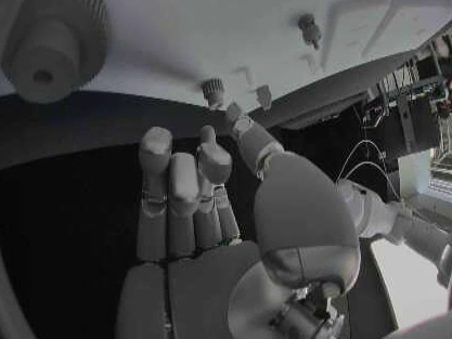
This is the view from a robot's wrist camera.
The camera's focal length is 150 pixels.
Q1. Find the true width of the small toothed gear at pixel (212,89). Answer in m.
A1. 0.02 meters

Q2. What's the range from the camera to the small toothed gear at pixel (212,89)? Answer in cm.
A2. 13 centimeters

